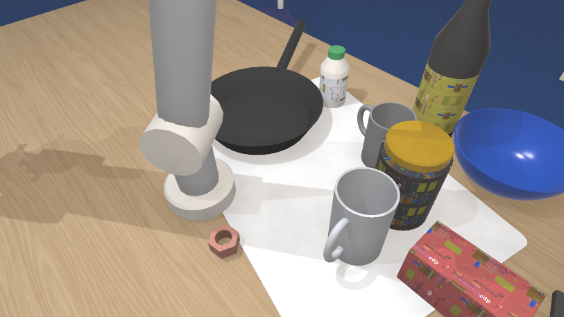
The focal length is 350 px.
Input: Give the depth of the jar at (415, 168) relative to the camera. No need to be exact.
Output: ~424mm
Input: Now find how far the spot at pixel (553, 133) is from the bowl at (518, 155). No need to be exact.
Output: ~58mm
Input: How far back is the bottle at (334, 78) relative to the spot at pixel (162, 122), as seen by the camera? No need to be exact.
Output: ~243mm
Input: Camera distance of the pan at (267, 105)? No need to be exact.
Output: ~722mm
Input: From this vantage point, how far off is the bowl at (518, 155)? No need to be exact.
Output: ~606mm
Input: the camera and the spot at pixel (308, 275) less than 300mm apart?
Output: nope
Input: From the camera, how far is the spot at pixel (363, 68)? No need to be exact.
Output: ~820mm
